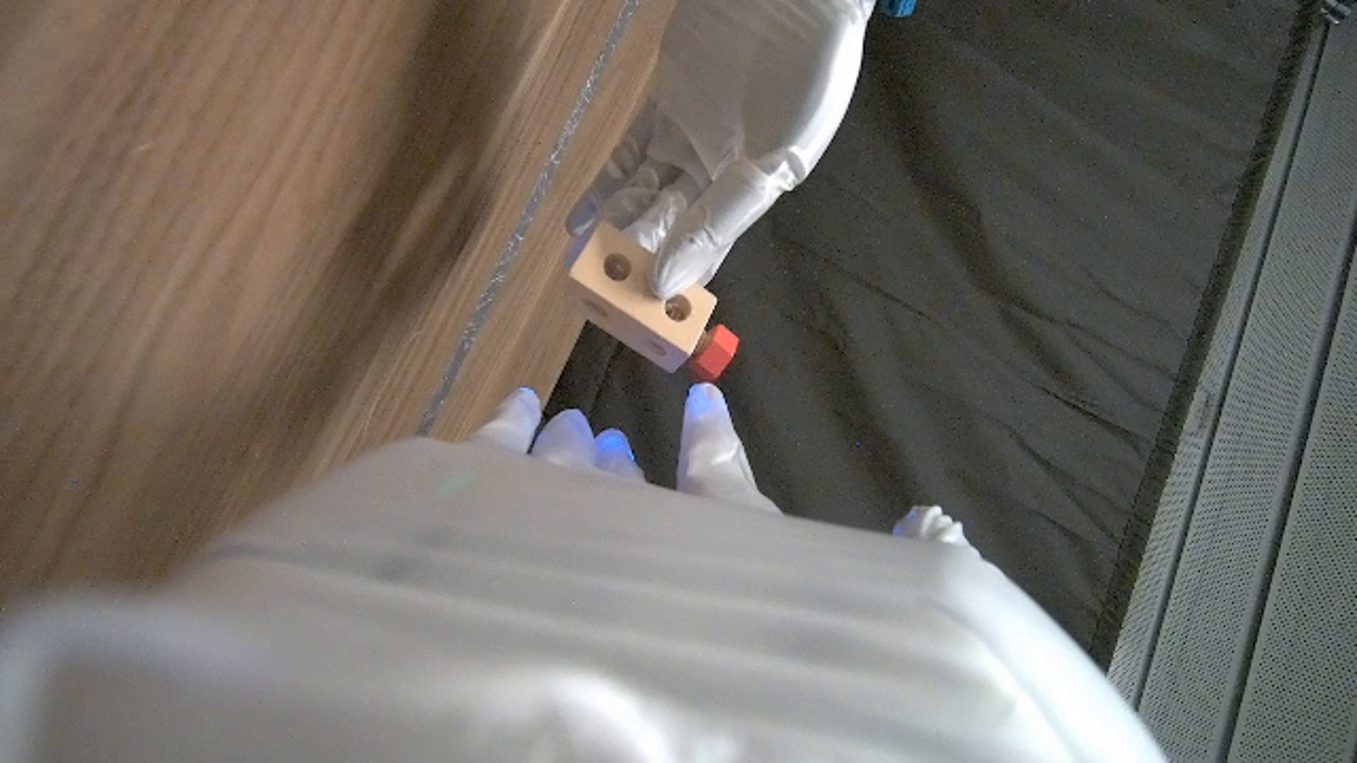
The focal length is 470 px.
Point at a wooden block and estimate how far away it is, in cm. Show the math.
Position in the image: (658, 327)
Endpoints: (577, 257), (699, 339)
Size in the image = √((699 − 577)² + (339 − 257)²) = 147 px
Physical size ≈ 6.1 cm
Distance = focal length × physical size ÷ size in the image = 470 × 6.1 ÷ 147 = 19.5 cm
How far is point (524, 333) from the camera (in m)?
0.468
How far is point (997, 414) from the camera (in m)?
0.660
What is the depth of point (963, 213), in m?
0.692
